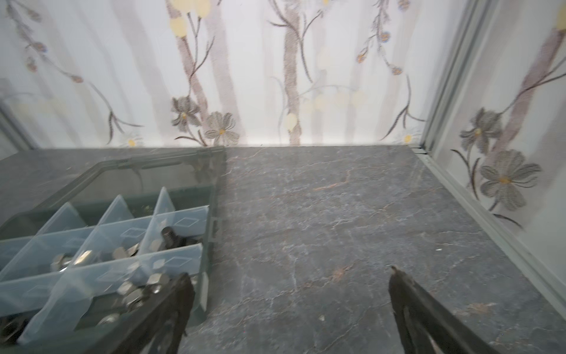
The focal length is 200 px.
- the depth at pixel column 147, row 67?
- approximately 20.0 inches
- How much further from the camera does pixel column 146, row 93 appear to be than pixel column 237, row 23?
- approximately 3.1 inches
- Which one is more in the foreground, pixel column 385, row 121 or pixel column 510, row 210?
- pixel column 510, row 210
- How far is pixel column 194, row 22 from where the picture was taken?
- approximately 18.2 inches
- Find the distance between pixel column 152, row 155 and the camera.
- approximately 20.5 inches
